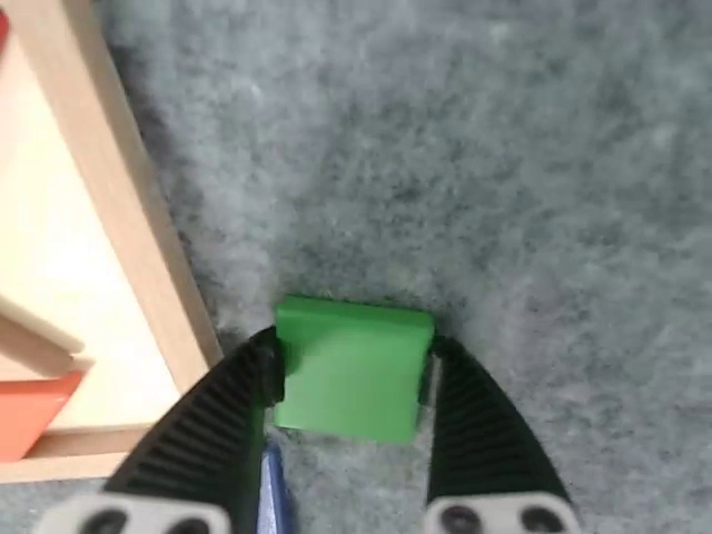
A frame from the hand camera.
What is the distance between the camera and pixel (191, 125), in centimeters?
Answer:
Maybe 9.7 cm.
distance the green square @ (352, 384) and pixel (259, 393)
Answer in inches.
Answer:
1.0 in
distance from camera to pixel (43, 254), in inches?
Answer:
About 4.4 in.
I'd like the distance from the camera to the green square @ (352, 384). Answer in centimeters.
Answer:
The camera is 12.2 cm from the green square @ (352, 384).
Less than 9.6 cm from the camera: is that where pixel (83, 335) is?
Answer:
no
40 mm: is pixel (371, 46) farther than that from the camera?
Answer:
yes
